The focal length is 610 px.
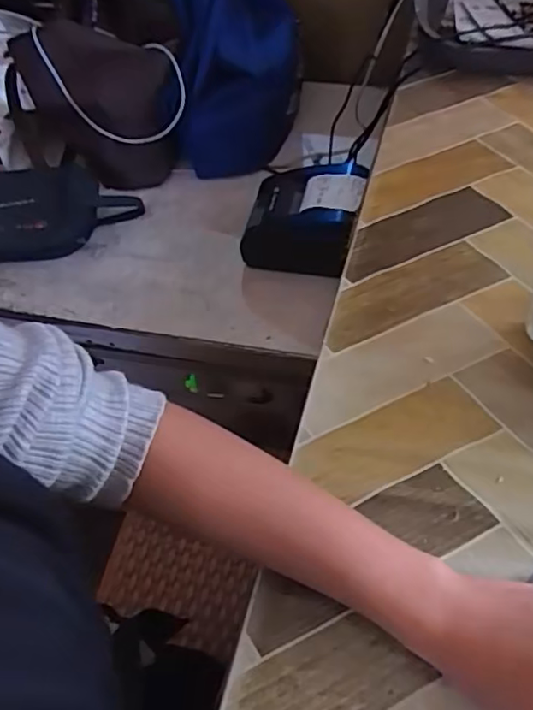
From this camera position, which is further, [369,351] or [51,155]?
[51,155]

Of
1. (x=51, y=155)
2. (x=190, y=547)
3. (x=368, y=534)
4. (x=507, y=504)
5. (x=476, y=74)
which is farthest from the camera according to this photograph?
(x=51, y=155)

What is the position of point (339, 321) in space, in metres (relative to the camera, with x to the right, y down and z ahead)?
(0.057, -0.026, 0.463)

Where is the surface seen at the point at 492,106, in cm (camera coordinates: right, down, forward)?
(23.0, -25.3, 58.9)

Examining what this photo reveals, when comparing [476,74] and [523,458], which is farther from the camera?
[476,74]

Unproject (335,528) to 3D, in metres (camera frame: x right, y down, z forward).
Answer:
(0.038, 0.093, 0.327)

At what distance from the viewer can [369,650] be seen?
34.2 centimetres

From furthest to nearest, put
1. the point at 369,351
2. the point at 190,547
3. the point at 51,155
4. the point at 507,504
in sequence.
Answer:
the point at 51,155
the point at 190,547
the point at 369,351
the point at 507,504

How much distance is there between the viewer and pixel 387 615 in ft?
1.033

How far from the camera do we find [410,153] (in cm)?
55.9

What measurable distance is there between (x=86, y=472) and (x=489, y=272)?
0.339m

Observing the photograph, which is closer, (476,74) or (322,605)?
(322,605)

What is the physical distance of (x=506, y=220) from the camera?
1.656ft

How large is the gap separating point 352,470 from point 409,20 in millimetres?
577

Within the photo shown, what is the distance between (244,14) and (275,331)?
1.327 ft

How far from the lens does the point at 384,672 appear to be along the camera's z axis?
33.6 centimetres

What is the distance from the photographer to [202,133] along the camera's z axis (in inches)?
30.55

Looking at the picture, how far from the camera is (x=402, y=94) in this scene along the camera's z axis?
0.611m

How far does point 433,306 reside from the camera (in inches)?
18.30

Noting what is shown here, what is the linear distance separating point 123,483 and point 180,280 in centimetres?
43.0

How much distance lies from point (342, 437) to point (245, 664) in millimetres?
147

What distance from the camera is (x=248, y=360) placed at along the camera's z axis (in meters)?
0.708
